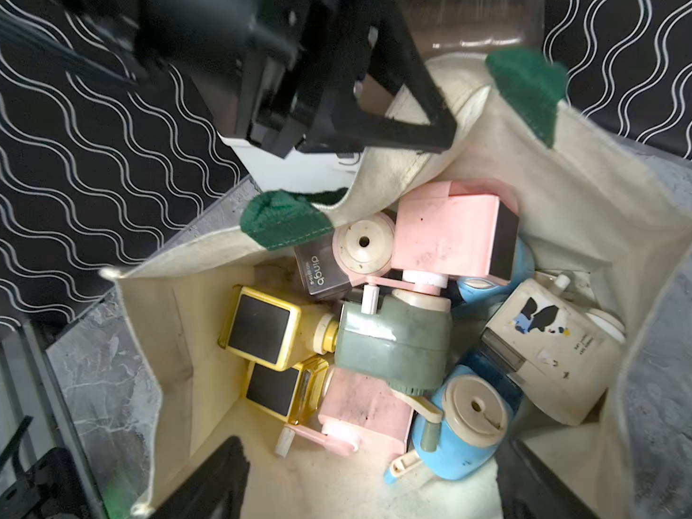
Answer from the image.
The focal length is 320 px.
[request] Select down or up: on screen, which way is the pink box seen at (457, 219) from the yellow sharpener seen at (287, 392)?
(1) down
(2) up
[reply] (2) up
[request] Tell me whether the pink box seen at (457, 219) is left or right of the yellow sharpener seen at (287, 392) in the image.
(1) right
(2) left
[reply] (1) right
[request] In camera terms, the target is the pink box seen at (457, 219): what left/right, up/down and forward/back move should the pink sharpener seen at (363, 416) make to get there?
(1) 6.7 cm left, 14.3 cm down and 4.2 cm back
(2) 6.7 cm left, 14.3 cm up and 4.2 cm back
(3) 6.7 cm right, 14.3 cm down and 4.2 cm back
(4) 6.7 cm right, 14.3 cm up and 4.2 cm back
[reply] (4) 6.7 cm right, 14.3 cm up and 4.2 cm back
[request] With the gripper fingers opening to 20 cm, is the pink box seen at (457, 219) narrow enough to fit between them?
(1) No
(2) Yes
[reply] (2) Yes
